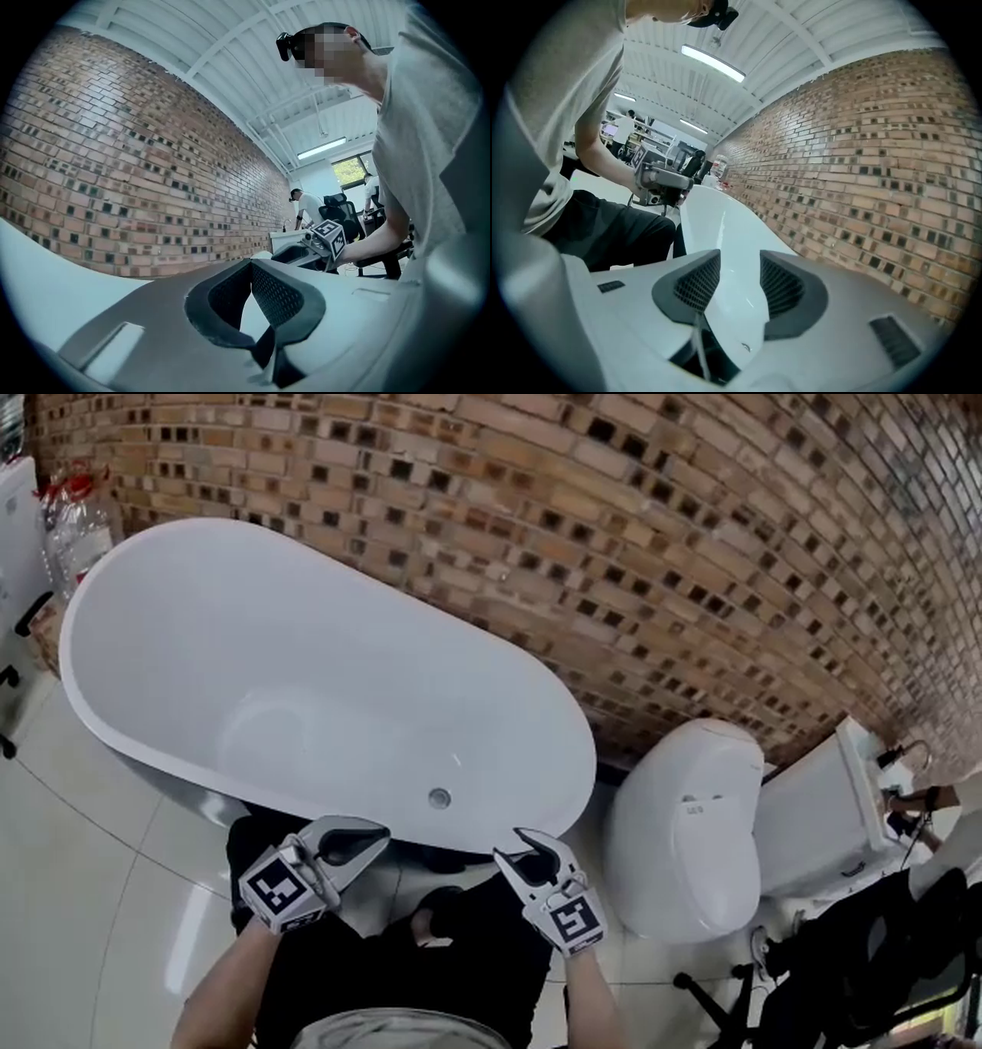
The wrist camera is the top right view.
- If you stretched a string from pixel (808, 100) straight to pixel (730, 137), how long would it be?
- roughly 268.7 centimeters
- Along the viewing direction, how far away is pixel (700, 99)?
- roughly 274.7 centimeters
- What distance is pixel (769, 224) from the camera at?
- roughly 90.7 centimeters
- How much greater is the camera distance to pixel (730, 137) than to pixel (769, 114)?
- roughly 171.8 centimeters
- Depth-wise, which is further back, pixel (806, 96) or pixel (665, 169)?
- pixel (806, 96)
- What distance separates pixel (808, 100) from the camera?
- roughly 92.5 centimeters
